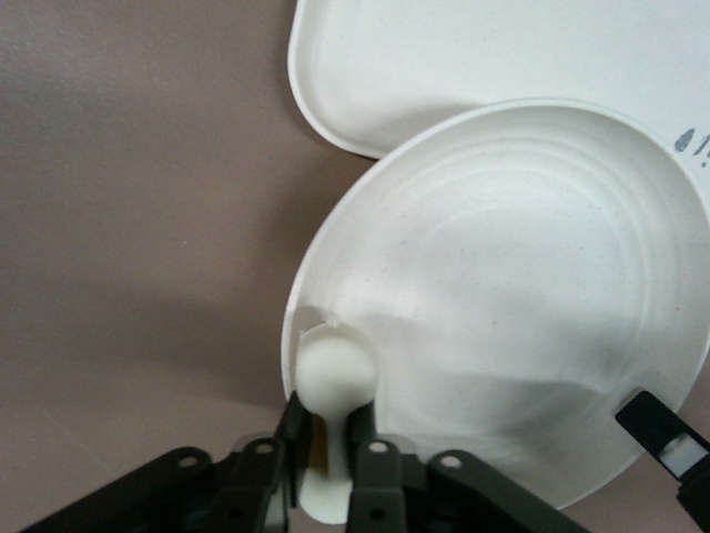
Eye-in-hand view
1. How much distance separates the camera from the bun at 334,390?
0.142 m
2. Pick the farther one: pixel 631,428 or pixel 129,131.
Pixel 631,428
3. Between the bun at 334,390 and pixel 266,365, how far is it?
0.075 m
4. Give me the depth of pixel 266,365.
0.207 m
